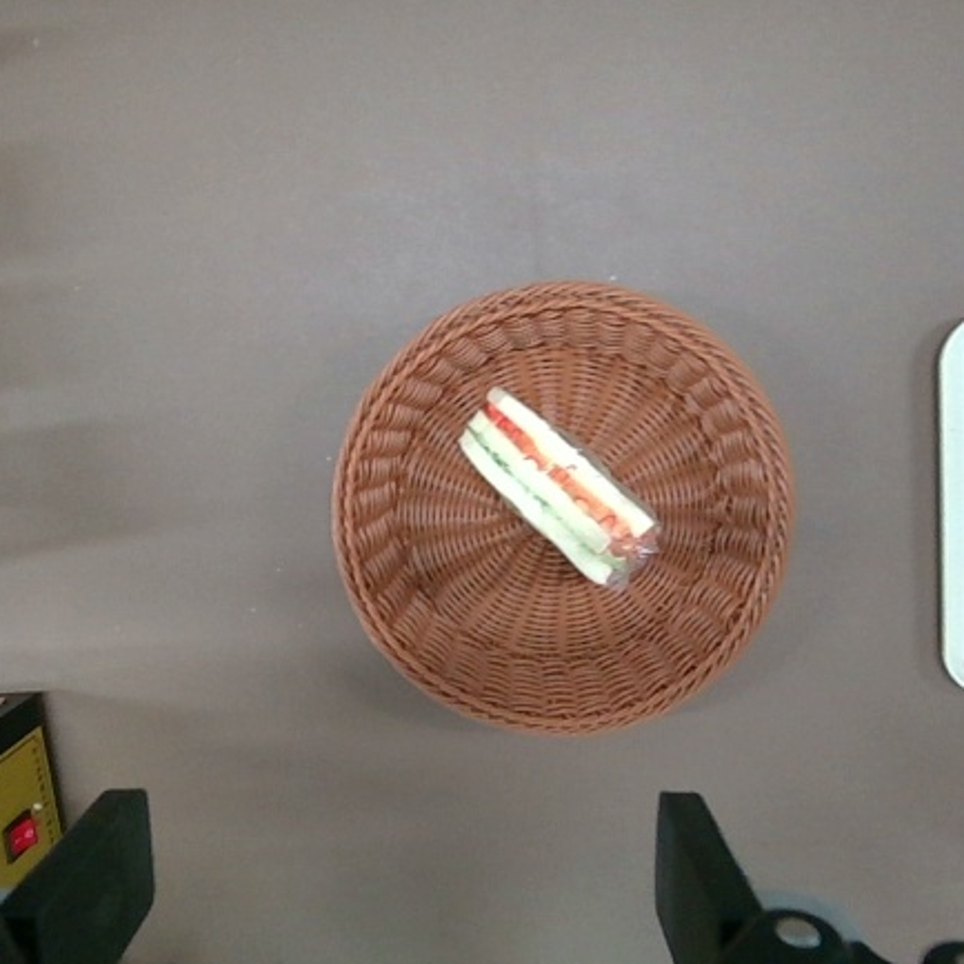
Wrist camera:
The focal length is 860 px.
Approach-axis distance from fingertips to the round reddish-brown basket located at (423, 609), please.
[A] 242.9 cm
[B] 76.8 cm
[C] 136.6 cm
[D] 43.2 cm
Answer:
D
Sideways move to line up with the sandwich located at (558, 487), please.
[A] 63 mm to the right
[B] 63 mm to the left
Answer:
A
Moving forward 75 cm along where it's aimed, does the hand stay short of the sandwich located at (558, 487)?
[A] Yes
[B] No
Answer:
B
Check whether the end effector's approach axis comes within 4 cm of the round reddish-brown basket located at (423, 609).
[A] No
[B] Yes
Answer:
A
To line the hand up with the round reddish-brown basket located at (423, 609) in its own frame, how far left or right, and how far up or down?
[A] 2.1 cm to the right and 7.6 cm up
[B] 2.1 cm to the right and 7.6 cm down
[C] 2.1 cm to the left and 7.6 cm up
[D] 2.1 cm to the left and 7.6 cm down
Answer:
D
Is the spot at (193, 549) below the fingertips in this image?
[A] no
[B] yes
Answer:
A
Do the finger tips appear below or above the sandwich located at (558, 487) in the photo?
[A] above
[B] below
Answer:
B
